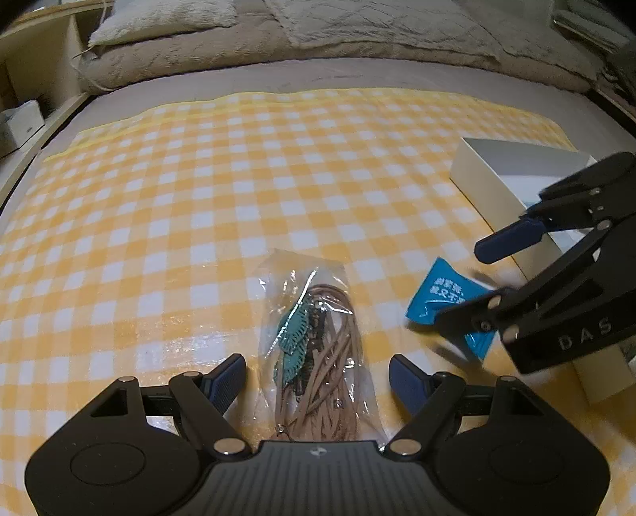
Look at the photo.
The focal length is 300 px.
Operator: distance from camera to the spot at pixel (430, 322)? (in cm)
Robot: Measured from the camera, the spot at pixel (430, 322) is 17.4 centimeters away.
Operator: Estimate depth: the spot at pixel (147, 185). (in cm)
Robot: Seen from the camera, the spot at pixel (147, 185) lies at a depth of 26.4 centimeters.
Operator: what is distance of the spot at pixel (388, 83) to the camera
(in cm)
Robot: In this image, the depth of the spot at pixel (388, 83) is roughly 48.9 centimeters.
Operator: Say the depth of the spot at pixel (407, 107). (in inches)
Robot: The estimated depth of the spot at pixel (407, 107) from the camera is 16.1 inches.
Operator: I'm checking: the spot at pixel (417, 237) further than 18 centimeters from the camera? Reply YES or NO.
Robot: YES
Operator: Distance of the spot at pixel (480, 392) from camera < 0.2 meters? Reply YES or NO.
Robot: YES
